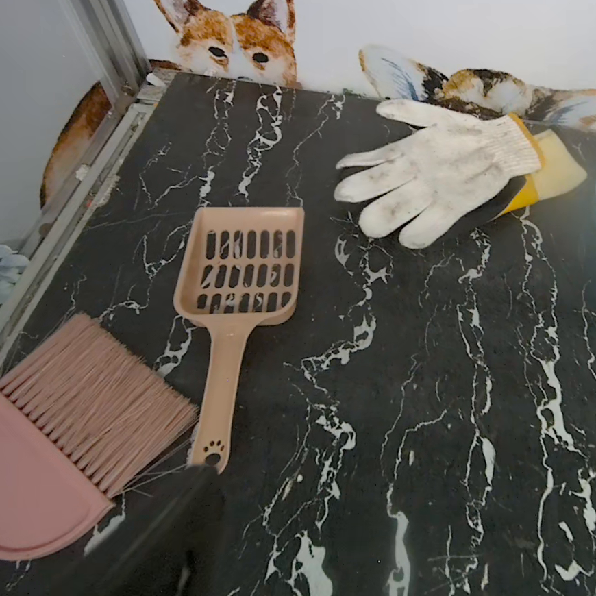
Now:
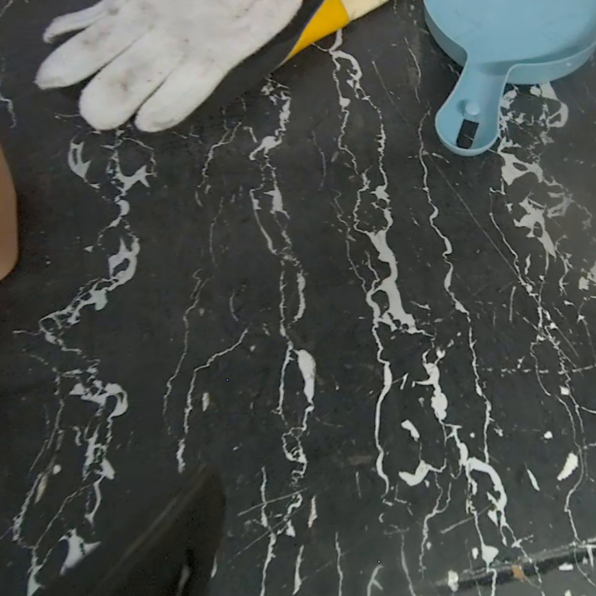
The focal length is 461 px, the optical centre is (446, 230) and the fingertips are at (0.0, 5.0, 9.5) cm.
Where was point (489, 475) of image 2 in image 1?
out of view
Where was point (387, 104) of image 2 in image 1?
[559, 267]
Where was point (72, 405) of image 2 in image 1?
[316, 431]
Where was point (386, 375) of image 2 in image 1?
[549, 478]
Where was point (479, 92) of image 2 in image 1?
out of view
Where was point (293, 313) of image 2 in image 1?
[481, 407]
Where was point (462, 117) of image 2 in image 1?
out of view
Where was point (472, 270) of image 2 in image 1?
out of view
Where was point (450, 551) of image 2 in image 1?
out of view
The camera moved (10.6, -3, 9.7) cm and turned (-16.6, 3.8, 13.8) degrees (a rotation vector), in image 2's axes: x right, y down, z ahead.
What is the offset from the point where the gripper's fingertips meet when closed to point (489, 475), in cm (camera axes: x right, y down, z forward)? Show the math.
Match in image 1: out of view, so can't triangulate
Depth ≈ 24.0 cm
Right of the camera ≈ 2.2 cm
Down from the camera ≈ 12.0 cm
Offset = (right, down, depth) − fingertips = (2.2, 12.0, 24.0) − (0.0, 5.0, 9.5) = (2.2, 7.0, 14.5) cm
Would the fingertips close on that exact spot? no
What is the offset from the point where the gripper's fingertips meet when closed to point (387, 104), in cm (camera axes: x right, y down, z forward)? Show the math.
Match in image 1: (559, 267)
Lens distortion: small
Corrected for the turn = (559, 267) rotated by (16.6, -3.8, -13.8) degrees = (519, 109)
Shift in x = 519 − 387 = 132 px
Pixels from centre = 519 − 446 = 73 px
Depth = (focal length × move right − pixels from centre × move ahead) ÷ shift = (461 × 10.6 − 73 × 9.7) ÷ 132 = (4886.6 − 708.1) ÷ 132 = 4178.5 ÷ 132 = 31.7 cm
Right of the camera ≈ -4.1 cm
Down from the camera ≈ -8.2 cm
Offset = (right, down, depth) − fingertips = (-4.1, -8.2, 31.7) − (0.0, 5.0, 9.5) = (-4.1, -13.2, 22.2) cm
Would the fingertips close on that exact spot? no
